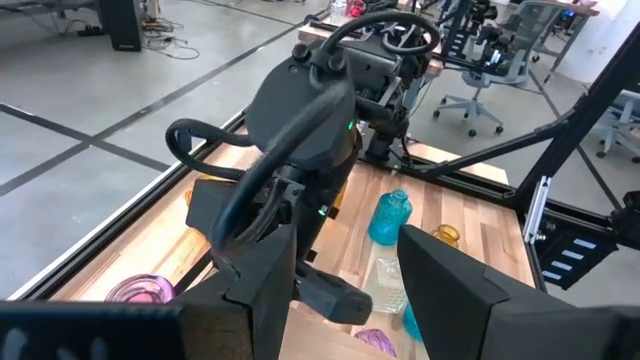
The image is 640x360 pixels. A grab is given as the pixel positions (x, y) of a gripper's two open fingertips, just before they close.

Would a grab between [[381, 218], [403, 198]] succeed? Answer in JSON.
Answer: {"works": true}

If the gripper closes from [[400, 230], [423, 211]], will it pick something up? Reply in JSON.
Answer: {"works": false, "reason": "misses"}

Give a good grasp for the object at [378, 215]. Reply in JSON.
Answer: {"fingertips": [[377, 193], [411, 221]]}

